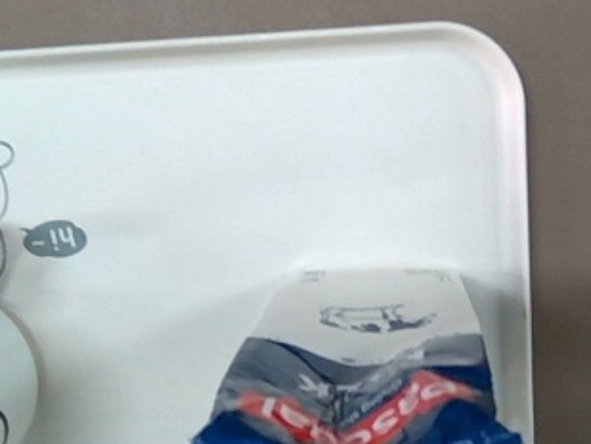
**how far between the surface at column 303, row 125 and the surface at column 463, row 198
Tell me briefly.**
About 7.3 centimeters apart.

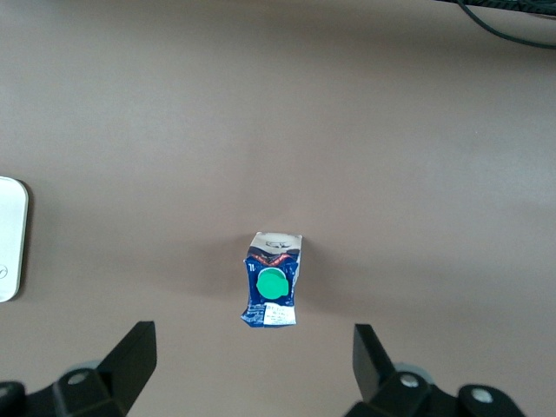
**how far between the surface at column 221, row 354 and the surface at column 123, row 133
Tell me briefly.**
About 41.1 centimeters apart.

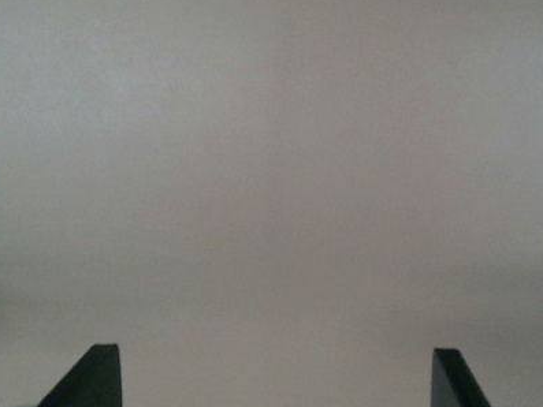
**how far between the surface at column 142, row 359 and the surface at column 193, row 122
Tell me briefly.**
About 27.1 centimeters apart.

